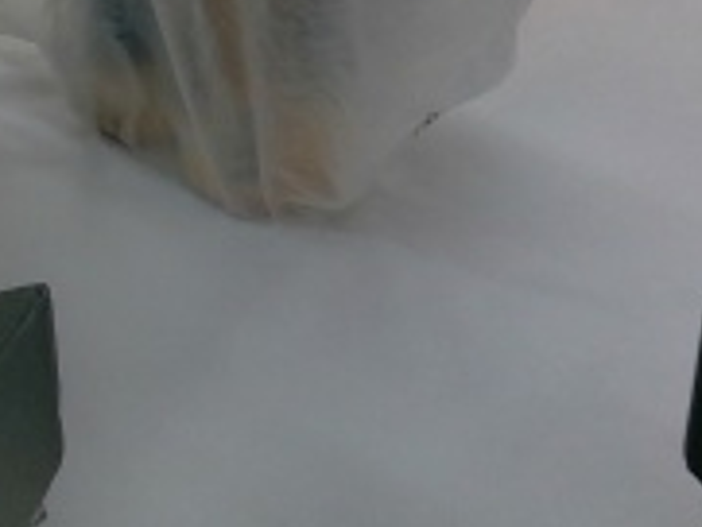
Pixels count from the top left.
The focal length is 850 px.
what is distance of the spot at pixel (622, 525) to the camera 0.181 meters.
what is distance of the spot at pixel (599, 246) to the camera 0.253 meters.
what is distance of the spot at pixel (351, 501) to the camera 0.187 meters.
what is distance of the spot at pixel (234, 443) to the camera 0.200 meters.
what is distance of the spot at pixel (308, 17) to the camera 0.228 meters.
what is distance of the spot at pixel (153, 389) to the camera 0.215 meters.
